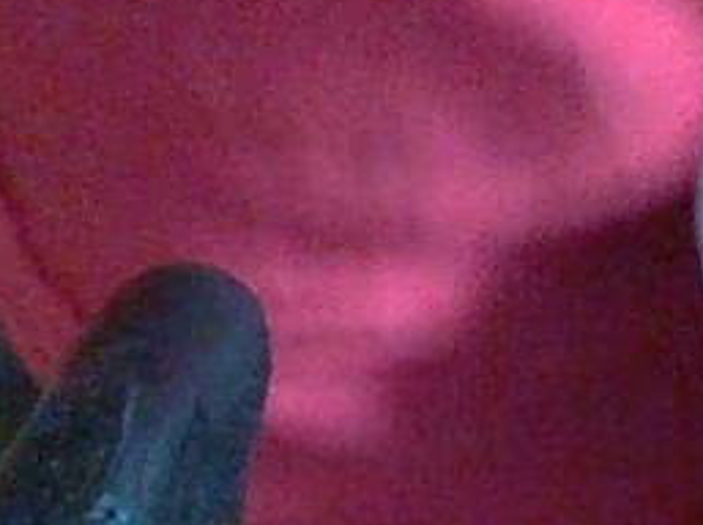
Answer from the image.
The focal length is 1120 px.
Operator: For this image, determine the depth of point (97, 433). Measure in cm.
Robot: 7.1 cm
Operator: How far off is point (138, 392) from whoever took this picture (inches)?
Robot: 3.0 in
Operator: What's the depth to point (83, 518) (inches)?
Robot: 2.6 in
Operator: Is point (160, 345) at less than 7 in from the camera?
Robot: yes
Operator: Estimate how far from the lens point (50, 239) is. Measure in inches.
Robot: 9.9 in
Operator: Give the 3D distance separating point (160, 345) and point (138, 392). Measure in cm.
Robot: 0.7 cm
